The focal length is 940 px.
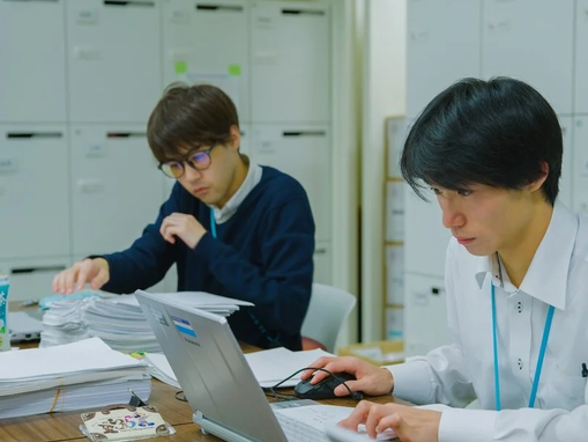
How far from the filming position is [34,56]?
13.1 ft

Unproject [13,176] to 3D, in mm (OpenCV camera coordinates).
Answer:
(-1207, -191, 3993)

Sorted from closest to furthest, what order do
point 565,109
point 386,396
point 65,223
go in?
point 386,396 → point 565,109 → point 65,223

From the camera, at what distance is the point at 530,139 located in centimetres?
135

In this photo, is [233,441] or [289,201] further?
[289,201]

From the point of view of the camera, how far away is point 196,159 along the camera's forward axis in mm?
2242

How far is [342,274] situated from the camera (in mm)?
4729

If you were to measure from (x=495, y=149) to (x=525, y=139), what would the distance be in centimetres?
5

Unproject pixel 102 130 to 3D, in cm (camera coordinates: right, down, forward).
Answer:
(-86, -40, 415)

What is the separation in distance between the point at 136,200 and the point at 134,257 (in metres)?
1.81

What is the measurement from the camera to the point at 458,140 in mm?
1339

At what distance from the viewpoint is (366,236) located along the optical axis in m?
4.62

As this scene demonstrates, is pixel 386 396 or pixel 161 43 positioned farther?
pixel 161 43

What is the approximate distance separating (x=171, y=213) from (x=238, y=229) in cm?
26

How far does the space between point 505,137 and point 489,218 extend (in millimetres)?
125

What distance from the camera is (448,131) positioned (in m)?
1.35

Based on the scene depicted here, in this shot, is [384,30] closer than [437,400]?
No

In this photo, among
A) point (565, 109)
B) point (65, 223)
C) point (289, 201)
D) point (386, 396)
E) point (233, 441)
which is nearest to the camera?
point (233, 441)

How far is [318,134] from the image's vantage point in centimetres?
466

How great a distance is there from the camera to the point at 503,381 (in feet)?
5.05

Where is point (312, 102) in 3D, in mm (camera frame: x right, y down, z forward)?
(91, -586, 4641)

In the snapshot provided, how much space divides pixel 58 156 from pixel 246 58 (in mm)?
1021

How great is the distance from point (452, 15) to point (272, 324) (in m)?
1.97
